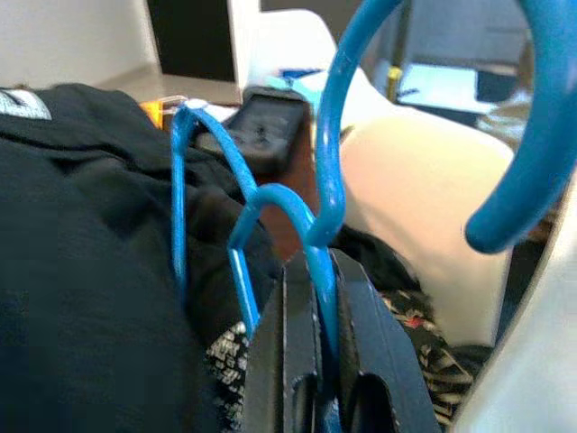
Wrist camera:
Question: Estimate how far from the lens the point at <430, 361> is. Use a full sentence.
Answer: Seen from the camera, the point at <430, 361> lies at a depth of 47.0 centimeters.

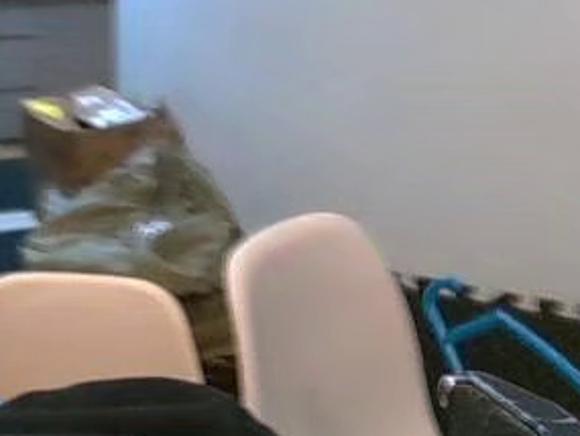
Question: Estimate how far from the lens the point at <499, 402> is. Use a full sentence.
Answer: Seen from the camera, the point at <499, 402> lies at a depth of 10.3 centimeters.

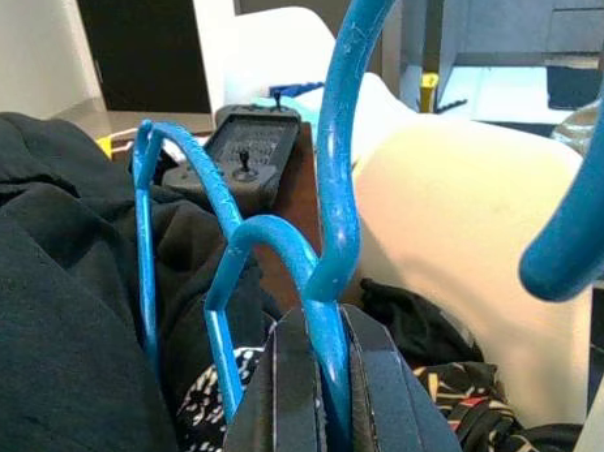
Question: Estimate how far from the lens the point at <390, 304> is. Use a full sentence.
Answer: Seen from the camera, the point at <390, 304> lies at a depth of 59.5 centimeters.

